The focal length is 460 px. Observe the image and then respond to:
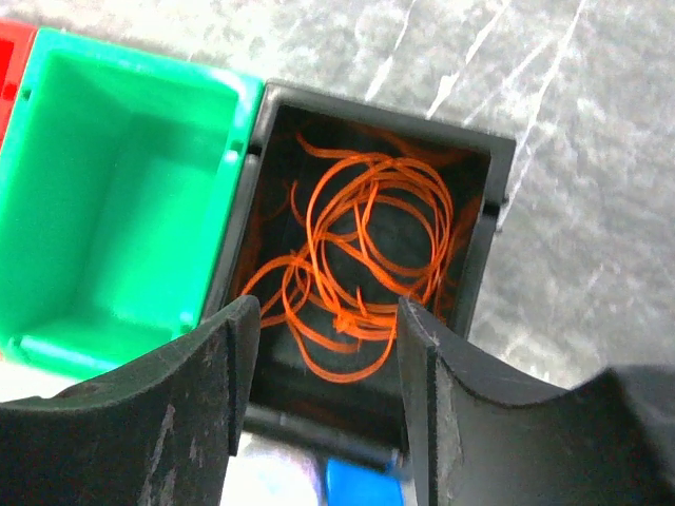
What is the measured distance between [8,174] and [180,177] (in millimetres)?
94

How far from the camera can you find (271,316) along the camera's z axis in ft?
0.91

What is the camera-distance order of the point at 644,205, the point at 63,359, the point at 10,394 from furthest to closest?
the point at 10,394 → the point at 644,205 → the point at 63,359

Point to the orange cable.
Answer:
(345,314)

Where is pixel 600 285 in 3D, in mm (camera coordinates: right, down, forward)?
(159, 19, 272)

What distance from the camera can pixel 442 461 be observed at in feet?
0.26

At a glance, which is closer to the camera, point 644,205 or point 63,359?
point 63,359

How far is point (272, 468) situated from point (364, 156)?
168 mm

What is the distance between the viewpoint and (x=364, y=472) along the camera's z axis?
0.839 ft

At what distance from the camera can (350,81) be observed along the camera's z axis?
29.4 cm

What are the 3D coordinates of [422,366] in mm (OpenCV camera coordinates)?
(18, 24, 96)

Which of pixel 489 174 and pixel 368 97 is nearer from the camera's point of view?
pixel 489 174

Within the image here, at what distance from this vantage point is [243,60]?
11.89 inches

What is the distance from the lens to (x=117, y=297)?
0.29 metres

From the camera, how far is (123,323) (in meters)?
0.29

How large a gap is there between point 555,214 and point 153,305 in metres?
0.26

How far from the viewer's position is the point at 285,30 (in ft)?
0.99

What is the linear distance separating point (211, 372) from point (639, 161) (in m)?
0.29
